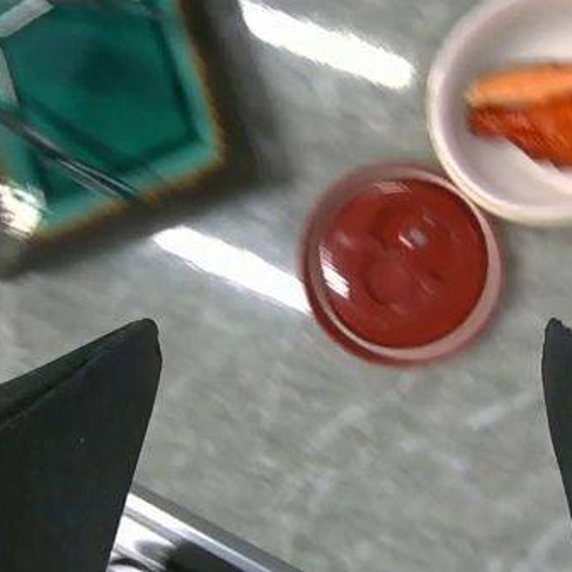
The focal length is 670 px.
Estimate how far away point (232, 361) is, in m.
0.430
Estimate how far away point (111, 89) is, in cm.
42.2
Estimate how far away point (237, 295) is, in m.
0.425
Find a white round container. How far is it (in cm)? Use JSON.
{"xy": [492, 41], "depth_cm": 33.8}
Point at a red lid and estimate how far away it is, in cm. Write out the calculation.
Position in the image: (400, 261)
Edge pixels: (325, 194), (473, 342)
Apparent size = sqrt((473 - 325)^2 + (342 - 194)^2) = 209 px
Real size ≈ 12.1 cm
Depth = focal length * real size / apparent size = 670 * 12.1 / 209 = 38.8 cm
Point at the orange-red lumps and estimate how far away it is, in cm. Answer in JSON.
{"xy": [549, 125], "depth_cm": 33.3}
